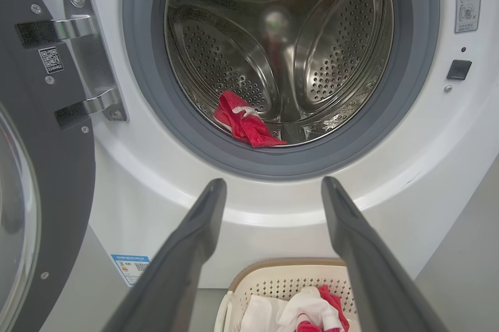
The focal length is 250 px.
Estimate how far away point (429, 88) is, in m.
0.284
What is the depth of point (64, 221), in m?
0.242
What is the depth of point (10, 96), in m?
0.176
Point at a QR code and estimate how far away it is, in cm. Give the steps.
Location: (50, 60)
Edge pixels: (46, 48), (56, 72)
Span in pixels = √((56 − 46)² + (72 − 48)²) = 26 px
True span ≈ 2.0 cm
Depth = focal length × true span / span in pixels = 250 × 2.0 / 26 = 19.2 cm
